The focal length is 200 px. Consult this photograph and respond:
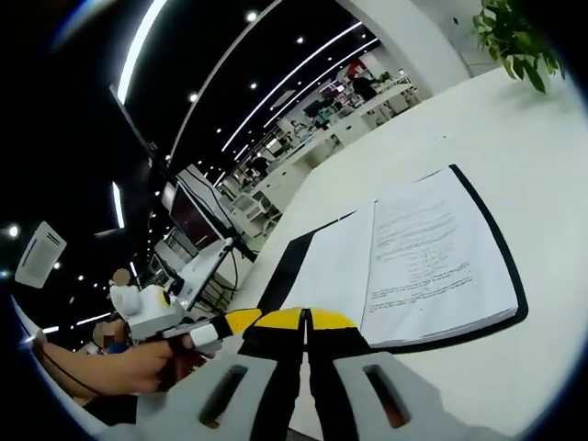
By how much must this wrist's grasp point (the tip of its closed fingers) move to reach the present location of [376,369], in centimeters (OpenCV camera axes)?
(2.2, -1.1, -7.5)

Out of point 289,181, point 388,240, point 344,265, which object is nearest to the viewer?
point 388,240

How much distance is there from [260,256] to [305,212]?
225 mm

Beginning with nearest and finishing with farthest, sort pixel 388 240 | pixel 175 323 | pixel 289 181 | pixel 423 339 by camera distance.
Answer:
pixel 423 339 < pixel 175 323 < pixel 388 240 < pixel 289 181

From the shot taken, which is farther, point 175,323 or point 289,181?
point 289,181

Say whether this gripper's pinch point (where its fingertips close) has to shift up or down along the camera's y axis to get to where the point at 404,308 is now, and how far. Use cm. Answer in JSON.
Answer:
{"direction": "down", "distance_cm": 3.1}

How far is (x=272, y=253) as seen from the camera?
0.621 metres

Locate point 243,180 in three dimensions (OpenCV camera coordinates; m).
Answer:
(-1.676, -1.305, 5.388)

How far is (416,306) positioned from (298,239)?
1.359ft

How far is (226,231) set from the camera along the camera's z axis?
27.76 inches

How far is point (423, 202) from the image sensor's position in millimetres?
281

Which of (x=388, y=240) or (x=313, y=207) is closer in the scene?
(x=388, y=240)

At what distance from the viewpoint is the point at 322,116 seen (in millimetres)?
4947

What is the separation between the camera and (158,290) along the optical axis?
0.194 meters

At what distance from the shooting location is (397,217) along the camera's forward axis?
305 millimetres

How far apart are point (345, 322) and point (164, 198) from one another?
18.326 ft

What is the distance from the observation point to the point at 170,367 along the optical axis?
0.160 m

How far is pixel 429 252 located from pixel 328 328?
0.197 metres

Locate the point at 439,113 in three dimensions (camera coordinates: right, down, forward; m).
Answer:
(0.502, -0.406, 0.483)

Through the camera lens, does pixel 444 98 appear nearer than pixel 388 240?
No

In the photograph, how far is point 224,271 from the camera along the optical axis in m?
1.920

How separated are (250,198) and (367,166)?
292.0cm

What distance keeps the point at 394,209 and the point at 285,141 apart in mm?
5978

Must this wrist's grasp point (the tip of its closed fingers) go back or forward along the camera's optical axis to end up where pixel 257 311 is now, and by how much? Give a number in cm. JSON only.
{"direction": "forward", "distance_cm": 9.8}

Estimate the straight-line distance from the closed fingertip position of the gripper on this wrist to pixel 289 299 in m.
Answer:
0.253

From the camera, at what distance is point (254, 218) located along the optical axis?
3404mm

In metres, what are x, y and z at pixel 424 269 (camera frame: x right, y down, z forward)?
(0.149, 0.054, 0.196)
